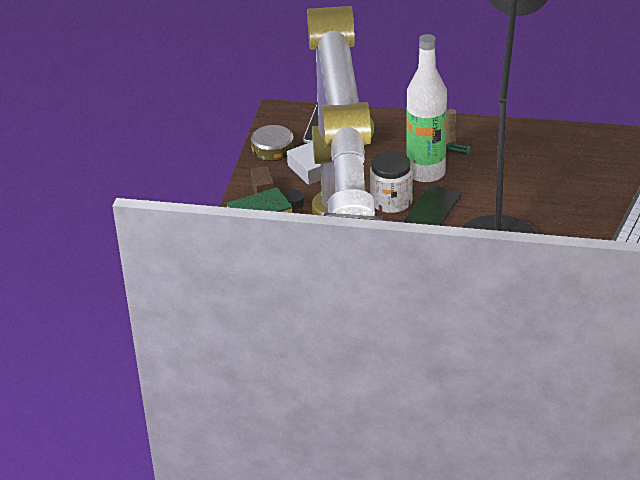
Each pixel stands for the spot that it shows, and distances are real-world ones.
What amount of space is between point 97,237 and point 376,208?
1.69m

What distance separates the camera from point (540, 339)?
7.311 feet

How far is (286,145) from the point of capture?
9.659 ft

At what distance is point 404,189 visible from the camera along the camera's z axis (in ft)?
9.11

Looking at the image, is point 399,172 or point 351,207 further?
point 399,172

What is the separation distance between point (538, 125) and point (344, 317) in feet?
3.03

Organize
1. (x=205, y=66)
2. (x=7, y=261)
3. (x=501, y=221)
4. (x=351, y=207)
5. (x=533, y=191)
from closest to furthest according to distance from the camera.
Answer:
(x=351, y=207), (x=501, y=221), (x=533, y=191), (x=7, y=261), (x=205, y=66)

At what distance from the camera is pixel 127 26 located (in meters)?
5.27

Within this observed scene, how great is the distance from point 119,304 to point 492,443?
1897 mm

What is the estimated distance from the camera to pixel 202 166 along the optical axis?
4583mm

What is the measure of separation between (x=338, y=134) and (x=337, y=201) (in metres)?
0.13

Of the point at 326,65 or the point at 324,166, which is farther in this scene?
the point at 324,166

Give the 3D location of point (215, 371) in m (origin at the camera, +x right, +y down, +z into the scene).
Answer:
(-0.170, 0.214, 2.401)

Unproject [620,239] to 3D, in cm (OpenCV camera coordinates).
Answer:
(54.8, -0.1, 269.6)

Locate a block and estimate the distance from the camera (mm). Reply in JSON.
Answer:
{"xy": [261, 179], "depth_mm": 2841}

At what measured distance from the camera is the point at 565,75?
16.126ft

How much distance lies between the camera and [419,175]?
2.88m

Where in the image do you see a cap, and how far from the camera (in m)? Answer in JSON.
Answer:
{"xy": [295, 198], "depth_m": 2.826}

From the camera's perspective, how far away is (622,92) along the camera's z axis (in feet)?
15.82
